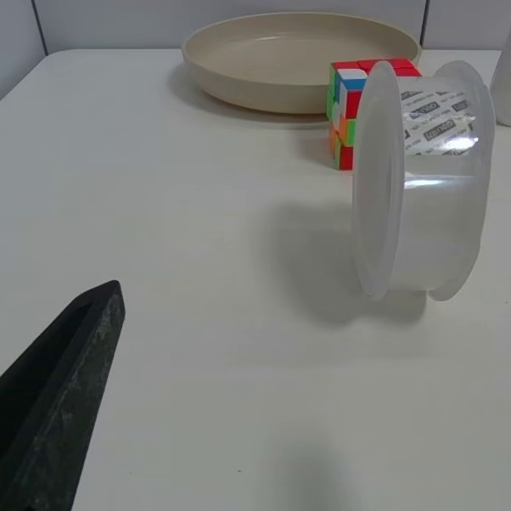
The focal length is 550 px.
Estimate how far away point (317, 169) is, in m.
0.380
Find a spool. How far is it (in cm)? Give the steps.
Location: (422, 182)
Edges: (420, 291), (422, 76)
Size in pixels = sqrt((422 - 420)^2 + (291 - 76)^2) = 215 px
Real size ≈ 9.0 cm
Distance = focal length * real size / size in pixels = 550 * 9.0 / 215 = 23.0 cm
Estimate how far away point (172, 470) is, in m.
0.209
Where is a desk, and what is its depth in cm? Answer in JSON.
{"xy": [210, 357], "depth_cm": 25.1}
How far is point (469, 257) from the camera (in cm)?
22.7
